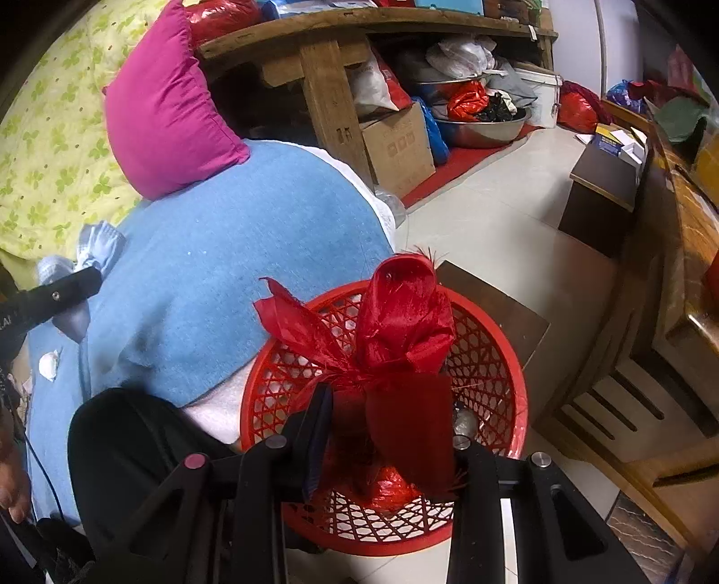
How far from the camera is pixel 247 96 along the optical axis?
2.361 feet

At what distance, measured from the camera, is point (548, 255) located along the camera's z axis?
637 millimetres

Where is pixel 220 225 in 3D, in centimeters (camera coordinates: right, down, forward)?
(-17.2, -11.0, 28.8)

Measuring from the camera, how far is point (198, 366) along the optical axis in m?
0.229

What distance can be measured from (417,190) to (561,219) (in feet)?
1.661

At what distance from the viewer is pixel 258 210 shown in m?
0.290

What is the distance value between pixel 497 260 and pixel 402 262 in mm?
678

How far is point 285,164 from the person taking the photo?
0.336m

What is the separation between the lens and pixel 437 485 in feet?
0.209

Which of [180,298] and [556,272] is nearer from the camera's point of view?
[180,298]

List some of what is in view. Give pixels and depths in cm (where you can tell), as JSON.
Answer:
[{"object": "shiny red ribbon bow", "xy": [399, 324], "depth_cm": 10.4}, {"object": "round red plastic mesh basket", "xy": [503, 359]}]

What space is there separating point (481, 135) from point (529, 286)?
2.520 ft

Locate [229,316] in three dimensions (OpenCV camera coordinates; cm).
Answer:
(-12.9, -0.1, 24.3)

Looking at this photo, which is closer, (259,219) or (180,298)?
(180,298)

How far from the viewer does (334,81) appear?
0.441m

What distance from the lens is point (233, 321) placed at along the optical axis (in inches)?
9.60

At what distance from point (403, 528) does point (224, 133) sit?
1.878 feet

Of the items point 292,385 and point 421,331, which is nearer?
point 421,331
